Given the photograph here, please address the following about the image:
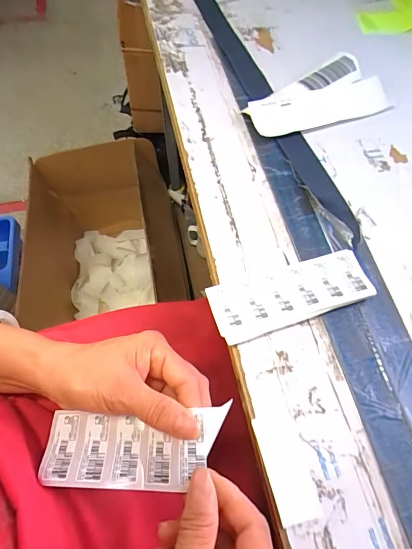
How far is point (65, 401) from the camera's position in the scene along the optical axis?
0.247 meters

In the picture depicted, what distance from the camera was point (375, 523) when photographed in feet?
0.851

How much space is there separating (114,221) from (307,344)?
3.279 feet

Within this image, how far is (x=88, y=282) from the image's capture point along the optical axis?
1114 millimetres

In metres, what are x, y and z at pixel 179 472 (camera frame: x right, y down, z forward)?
(-0.018, 0.133, 0.230)

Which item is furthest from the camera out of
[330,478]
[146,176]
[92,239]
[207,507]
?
[92,239]

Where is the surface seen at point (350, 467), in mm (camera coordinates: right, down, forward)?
(117, 156, 277)

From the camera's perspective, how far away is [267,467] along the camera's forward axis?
276 millimetres

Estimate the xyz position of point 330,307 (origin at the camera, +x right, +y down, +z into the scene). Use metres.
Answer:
(0.118, 0.031, 0.326)

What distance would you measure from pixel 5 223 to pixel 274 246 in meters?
1.067

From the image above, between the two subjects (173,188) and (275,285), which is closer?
(275,285)

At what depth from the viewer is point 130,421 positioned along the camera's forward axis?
10.08 inches

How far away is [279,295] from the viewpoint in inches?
13.08

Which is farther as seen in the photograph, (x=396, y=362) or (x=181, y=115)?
(x=181, y=115)

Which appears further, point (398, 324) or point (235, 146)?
point (235, 146)

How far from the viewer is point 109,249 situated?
3.883 ft

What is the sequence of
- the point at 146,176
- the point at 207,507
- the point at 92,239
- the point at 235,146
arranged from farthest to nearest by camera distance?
the point at 92,239 > the point at 146,176 > the point at 235,146 > the point at 207,507

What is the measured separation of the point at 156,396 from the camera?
0.782 feet

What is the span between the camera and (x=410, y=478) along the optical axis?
271mm

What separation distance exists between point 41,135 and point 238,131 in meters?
1.388

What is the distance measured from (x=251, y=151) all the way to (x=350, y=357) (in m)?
0.275

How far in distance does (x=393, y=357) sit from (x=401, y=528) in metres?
0.131

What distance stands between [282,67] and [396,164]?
0.251 meters
